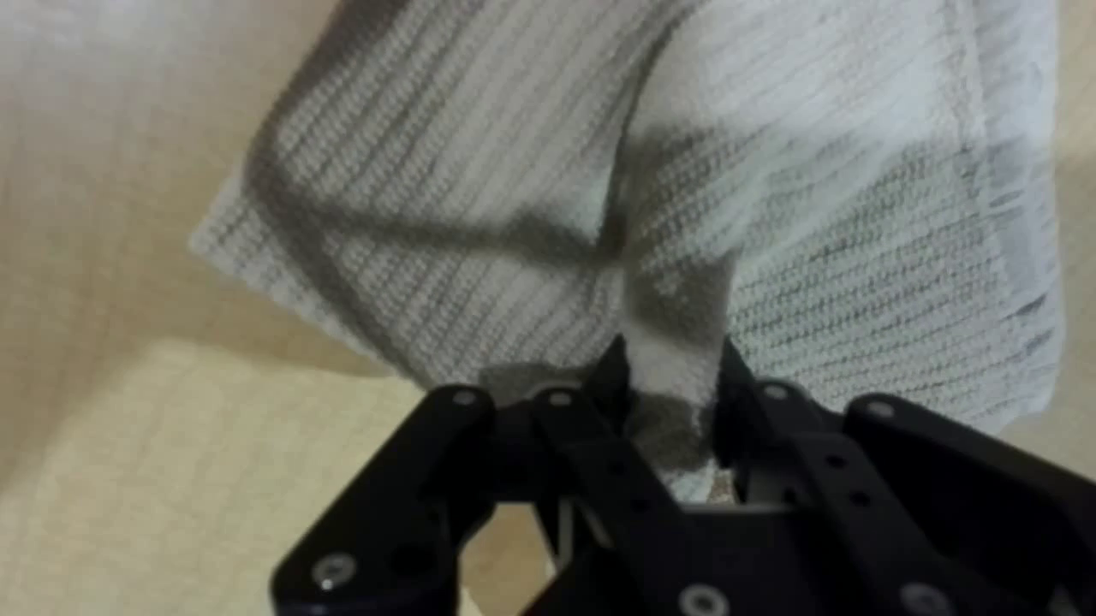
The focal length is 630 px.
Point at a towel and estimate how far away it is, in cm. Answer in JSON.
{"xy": [479, 205], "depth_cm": 14.8}
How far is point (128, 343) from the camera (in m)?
0.153
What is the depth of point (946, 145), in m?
0.163
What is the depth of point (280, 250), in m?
0.145
